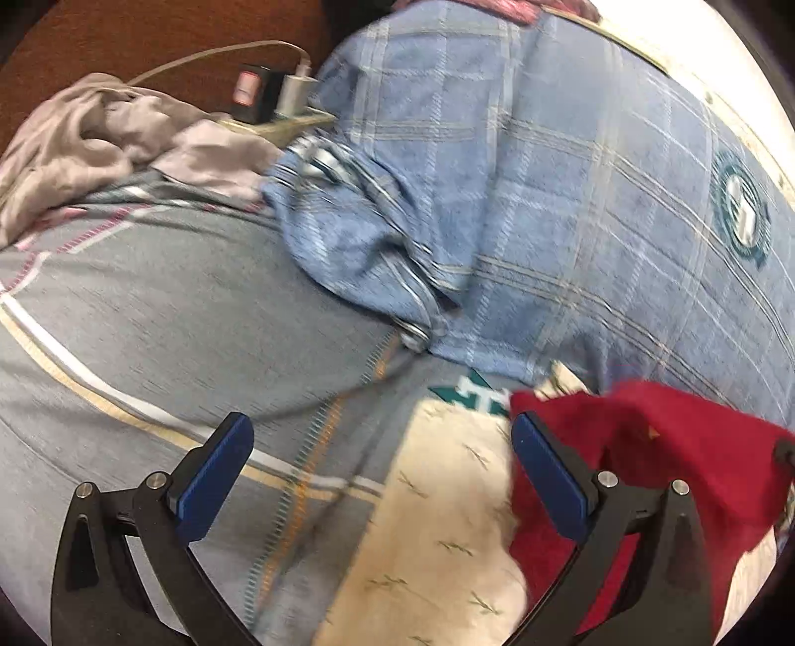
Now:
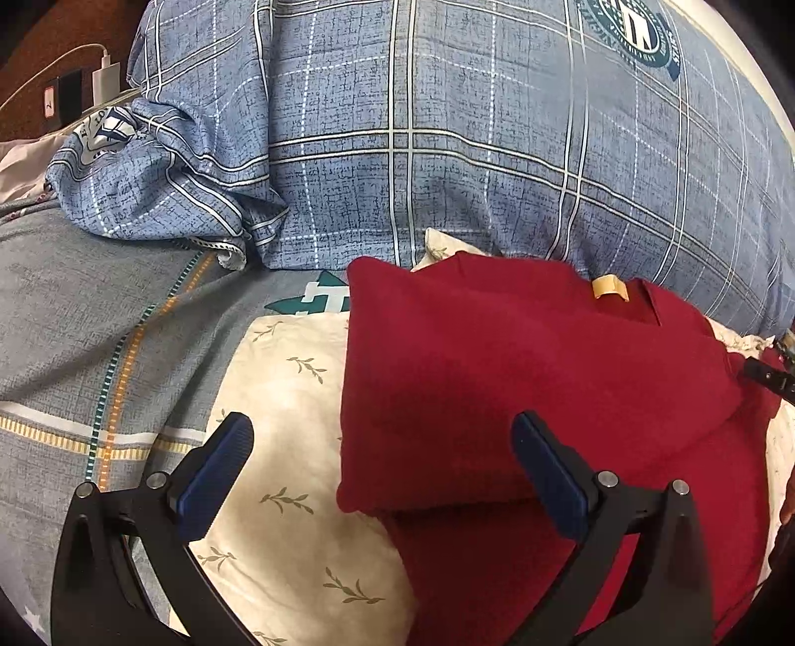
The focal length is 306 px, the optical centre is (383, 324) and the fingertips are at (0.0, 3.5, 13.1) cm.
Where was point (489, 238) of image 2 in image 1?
[596, 381]
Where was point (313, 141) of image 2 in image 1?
[505, 268]
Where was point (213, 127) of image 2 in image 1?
[427, 216]
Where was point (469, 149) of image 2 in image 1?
[610, 316]
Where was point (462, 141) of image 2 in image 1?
[609, 310]
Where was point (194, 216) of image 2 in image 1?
[403, 299]
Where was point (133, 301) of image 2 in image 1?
[348, 362]
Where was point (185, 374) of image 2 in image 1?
[368, 433]
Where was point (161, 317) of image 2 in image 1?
[370, 384]
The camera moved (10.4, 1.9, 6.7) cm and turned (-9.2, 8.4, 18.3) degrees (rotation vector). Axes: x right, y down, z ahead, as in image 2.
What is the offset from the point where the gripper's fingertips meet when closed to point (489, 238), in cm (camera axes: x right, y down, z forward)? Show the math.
Match in image 1: (596, 381)
Lens distortion: too large to triangulate
Depth by eye: about 23.7 cm
Right of the camera: about 8.9 cm
Down from the camera: about -7.2 cm
Offset = (right, down, depth) - fingertips = (8.9, -7.2, 23.7) - (0.0, 3.5, 13.1) = (8.9, -10.7, 10.6) cm
Between the fingers? no
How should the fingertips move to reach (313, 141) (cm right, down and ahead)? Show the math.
Match in image 1: (505, 268)
Lens distortion: too large to triangulate
Depth by eye: about 20.9 cm
Right of the camera: about -5.6 cm
Down from the camera: about -14.6 cm
Offset = (right, down, depth) - fingertips = (-5.6, -14.6, 20.9) - (0.0, 3.5, 13.1) = (-5.6, -18.1, 7.8) cm
Between the fingers? no
